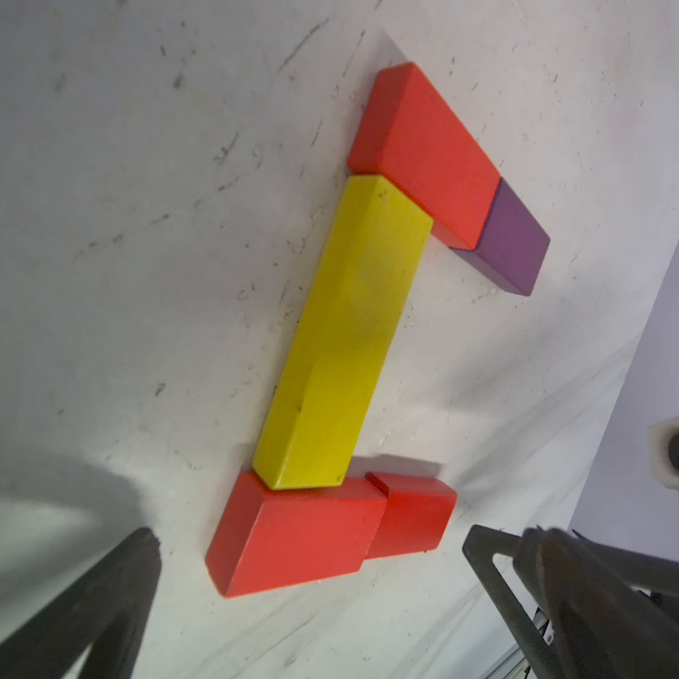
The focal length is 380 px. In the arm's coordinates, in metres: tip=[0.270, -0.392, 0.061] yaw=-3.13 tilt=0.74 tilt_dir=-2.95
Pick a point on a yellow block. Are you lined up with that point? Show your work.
Yellow block: at (379, 234)
Spot straight below the gripper: (291, 489)
Gap right in the picture ≈ 0.034 m
Gap up in the picture ≈ 0.068 m
Picture right, in the arm's axes = (cos(yaw), sin(yaw)) = (cos(-3.13), sin(-3.13)) = (-1.000, -0.012)
Picture up, in the arm's axes = (-sin(yaw), cos(yaw)) = (0.012, -1.000)
Move = gap right * picture right + gap up * picture up = 0.034 * (-1.000, -0.012) + 0.068 * (0.012, -1.000) = (-0.033, -0.068) m
New position = tip + move = (0.270, -0.392) + (-0.033, -0.068) = (0.237, -0.460) m
Distance to move = sqrt((-0.033)^2 + (-0.068)^2) = 0.076 m
Lined up (within 0.02 m)? 0.076 >= 0.02, so no
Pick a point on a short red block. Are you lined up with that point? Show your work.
Short red block: at (420, 498)
Spot straight below the gripper: (291, 489)
Gap right in the picture ≈ 0.064 m
Gap up in the picture ≈ -0.042 m
Picture right, in the arm's axes = (cos(yaw), sin(yaw)) = (cos(-3.13), sin(-3.13)) = (-1.000, -0.012)
Picture up, in the arm's axes = (-sin(yaw), cos(yaw)) = (0.012, -1.000)
Move = gap right * picture right + gap up * picture up = 0.064 * (-1.000, -0.012) + (-0.042) * (0.012, -1.000) = (-0.065, 0.041) m
New position = tip + move = (0.270, -0.392) + (-0.065, 0.041) = (0.205, -0.351) m
Distance to move = sqrt((-0.065)^2 + 0.041^2) = 0.077 m
Lined up (within 0.02 m)? 0.077 >= 0.02, so no
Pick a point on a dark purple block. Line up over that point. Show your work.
Dark purple block: at (507, 256)
Spot straight below the gripper: (291, 489)
Gap right in the picture ≈ 0.110 m
Gap up in the picture ≈ 0.054 m
Picture right, in the arm's axes = (cos(yaw), sin(yaw)) = (cos(-3.13), sin(-3.13)) = (-1.000, -0.012)
Picture up, in the arm's axes = (-sin(yaw), cos(yaw)) = (0.012, -1.000)
Move = gap right * picture right + gap up * picture up = 0.110 * (-1.000, -0.012) + 0.054 * (0.012, -1.000) = (-0.109, -0.055) m
New position = tip + move = (0.270, -0.392) + (-0.109, -0.055) = (0.161, -0.447) m
Distance to move = sqrt((-0.109)^2 + (-0.055)^2) = 0.122 m
Lined up before moving (within 0.02 m)? 0.122 >= 0.02, so no
